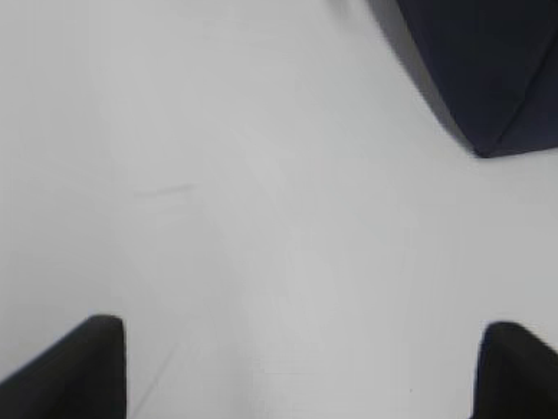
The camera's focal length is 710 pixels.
[request] Looking at this photo, what's the depth of the surface at column 518, row 411? Use cm.
[reply] ~10.3 cm.
[request] Give me the depth of the surface at column 13, row 395. Use cm.
[reply] ~8.9 cm.
[request] the surface at column 511, row 12 further from lens than the surface at column 506, row 344
True or false?
[reply] True.
[request] Depth of the surface at column 117, row 409 from the viewer? Use cm.
[reply] ~11.8 cm.
[request] please estimate depth for the surface at column 508, row 376
Use cm.
[reply] ~10.7 cm.
